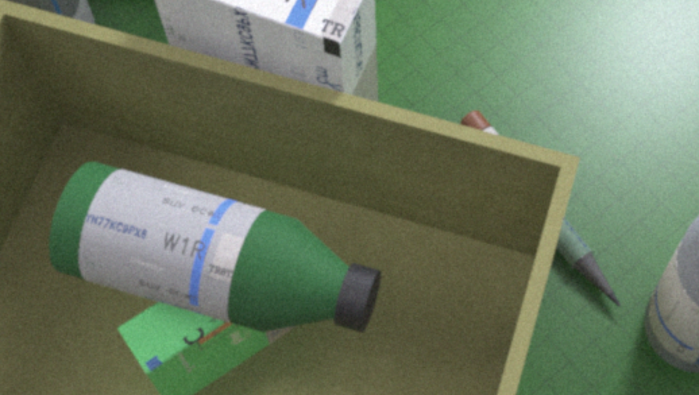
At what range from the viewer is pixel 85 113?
69.7cm

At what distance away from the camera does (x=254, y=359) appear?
0.658 metres

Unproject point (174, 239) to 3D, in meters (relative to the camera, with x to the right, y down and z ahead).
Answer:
(-0.078, 0.019, 0.555)

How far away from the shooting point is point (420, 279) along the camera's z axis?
672 millimetres

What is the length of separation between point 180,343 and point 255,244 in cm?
7.4

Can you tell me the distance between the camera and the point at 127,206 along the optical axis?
0.562 metres

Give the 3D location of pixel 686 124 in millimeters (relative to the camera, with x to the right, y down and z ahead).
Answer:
(199, -43, 708)

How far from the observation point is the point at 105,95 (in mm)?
664

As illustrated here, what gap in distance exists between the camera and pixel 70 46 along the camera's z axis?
623 millimetres

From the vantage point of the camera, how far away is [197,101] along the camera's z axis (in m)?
0.634

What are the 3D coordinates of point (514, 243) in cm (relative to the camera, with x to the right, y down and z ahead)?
(9.1, 2.5, 66.7)

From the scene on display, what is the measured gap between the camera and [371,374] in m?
0.651

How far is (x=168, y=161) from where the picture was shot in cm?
70.8
